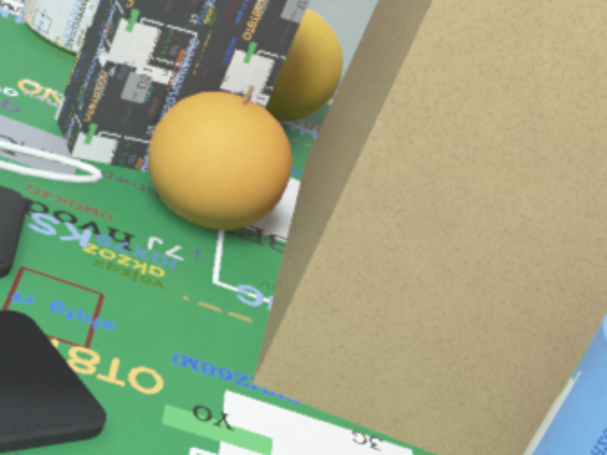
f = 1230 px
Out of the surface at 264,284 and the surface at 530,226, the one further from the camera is the surface at 264,284.
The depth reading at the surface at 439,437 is 20.7 inches.
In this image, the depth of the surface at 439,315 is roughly 19.7 inches.
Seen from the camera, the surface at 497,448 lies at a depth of 20.7 inches.
